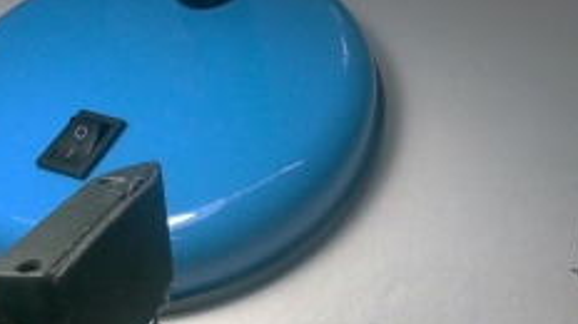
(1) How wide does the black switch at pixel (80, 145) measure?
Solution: 2.0 centimetres
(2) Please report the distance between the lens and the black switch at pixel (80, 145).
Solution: 14.3 centimetres
